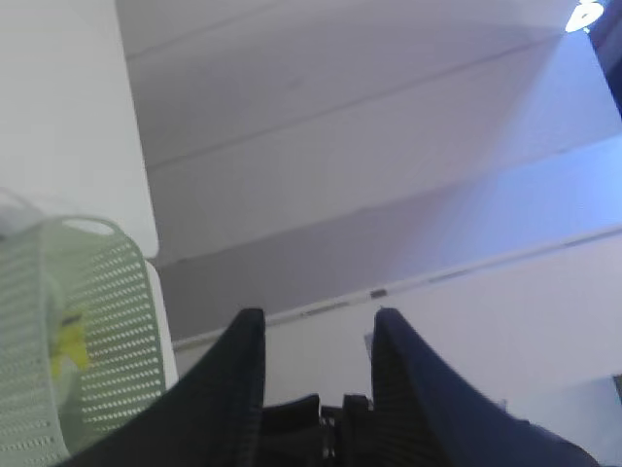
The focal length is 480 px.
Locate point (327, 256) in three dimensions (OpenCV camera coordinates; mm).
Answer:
(46, 122, 1497)

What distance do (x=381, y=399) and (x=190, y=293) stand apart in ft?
5.098

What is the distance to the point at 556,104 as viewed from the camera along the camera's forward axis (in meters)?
1.387

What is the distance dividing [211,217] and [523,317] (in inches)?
39.79

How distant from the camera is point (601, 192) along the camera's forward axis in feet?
4.316

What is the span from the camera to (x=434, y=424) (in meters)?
0.072

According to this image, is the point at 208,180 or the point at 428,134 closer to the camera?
the point at 428,134

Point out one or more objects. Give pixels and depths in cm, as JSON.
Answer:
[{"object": "basket", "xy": [97, 341], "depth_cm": 49.8}]

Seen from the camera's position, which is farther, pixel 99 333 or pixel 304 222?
pixel 304 222

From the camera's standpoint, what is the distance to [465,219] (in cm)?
140.6

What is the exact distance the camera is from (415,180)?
1470 mm

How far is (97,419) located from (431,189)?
1.171 meters

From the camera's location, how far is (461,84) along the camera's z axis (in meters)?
1.482

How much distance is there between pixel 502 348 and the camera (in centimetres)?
124.8

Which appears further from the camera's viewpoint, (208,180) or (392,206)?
(208,180)

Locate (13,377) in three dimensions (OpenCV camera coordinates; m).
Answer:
(-0.217, 0.116, 0.349)

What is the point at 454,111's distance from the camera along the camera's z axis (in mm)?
1472

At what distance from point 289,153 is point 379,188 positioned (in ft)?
1.080
